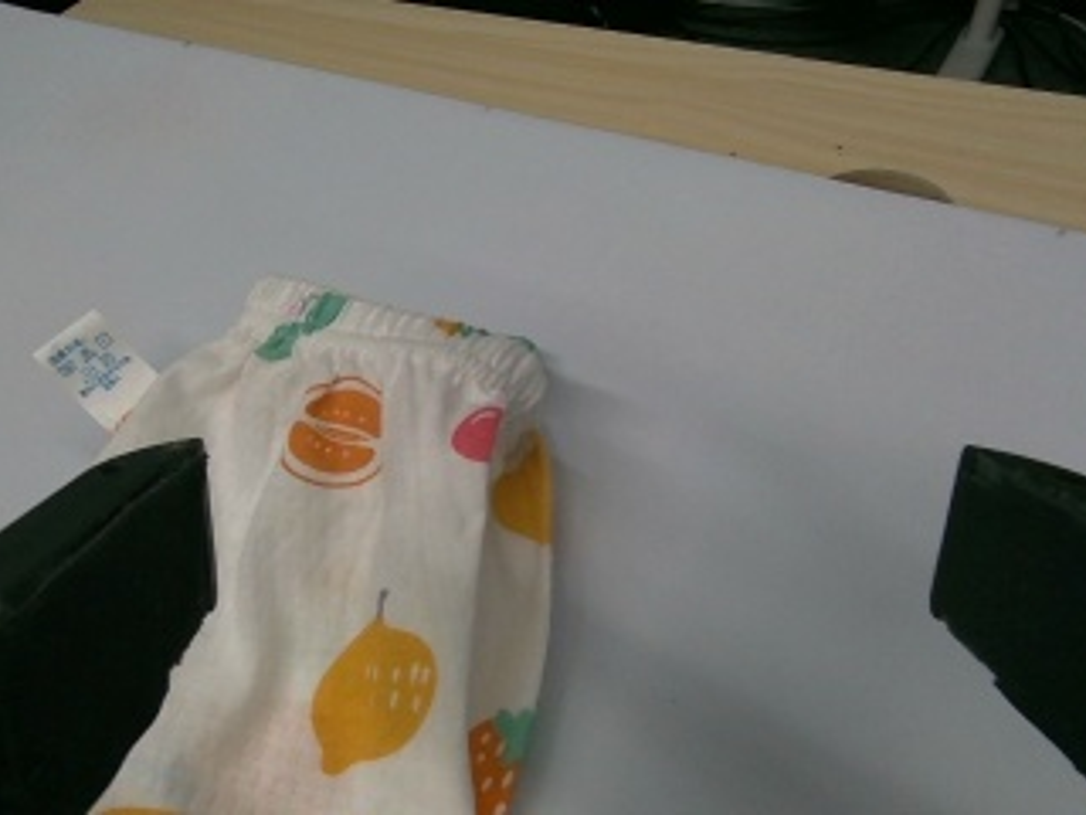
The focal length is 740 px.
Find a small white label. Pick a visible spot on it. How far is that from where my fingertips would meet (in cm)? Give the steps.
Where the fingertips would meet: pixel (555, 464), depth ≈ 11.2 cm
Small white label: pixel (96, 365), depth ≈ 21.4 cm
Ahead = object depth - fingertip depth = 21.4 - 11.2 = 10.2 cm
Right of the fingertips ≈ -12.5 cm
Down from the fingertips ≈ -2.1 cm
Straight-line distance = √(ahead² + right² + down²) = √(10.2² + (-12.5)² + (-2.1)²) = 16.3 cm
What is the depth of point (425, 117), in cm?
30.1
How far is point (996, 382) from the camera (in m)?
0.179
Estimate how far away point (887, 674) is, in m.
0.147
